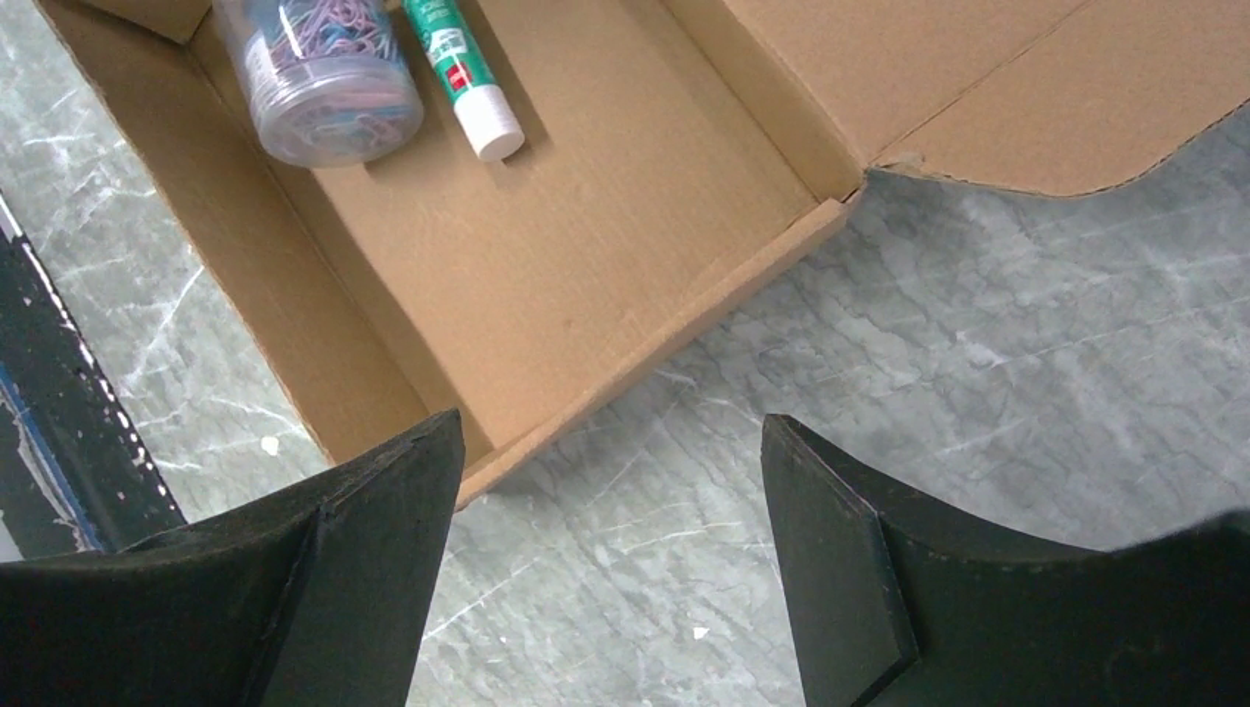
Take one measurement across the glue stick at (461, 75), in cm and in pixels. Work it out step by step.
Real span ≈ 1.7 cm
Opposite edges: (444, 84), (486, 63)
Span in the image = sqrt((486 - 444)^2 + (84 - 63)^2) = 47 px
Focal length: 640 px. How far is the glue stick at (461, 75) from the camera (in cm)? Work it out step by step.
Depth = focal length * real span / span in the image = 640 * 1.7 / 47 = 23.1 cm
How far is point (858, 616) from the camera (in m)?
0.085
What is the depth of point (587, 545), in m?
0.262
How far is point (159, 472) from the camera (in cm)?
32.8
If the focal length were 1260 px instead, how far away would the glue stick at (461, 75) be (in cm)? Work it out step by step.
Depth = focal length * real span / span in the image = 1260 * 1.7 / 47 = 45.6 cm
